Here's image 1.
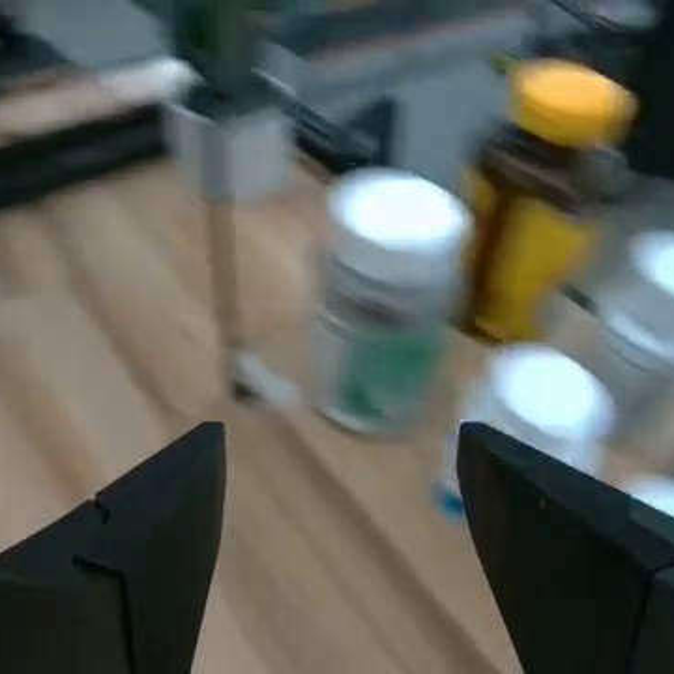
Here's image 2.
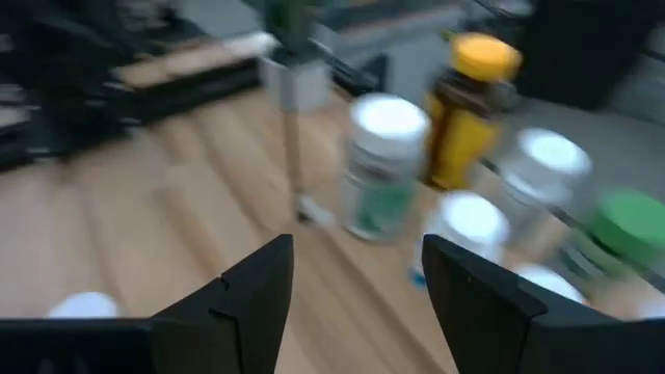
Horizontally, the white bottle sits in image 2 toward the right.
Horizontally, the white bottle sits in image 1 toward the right.
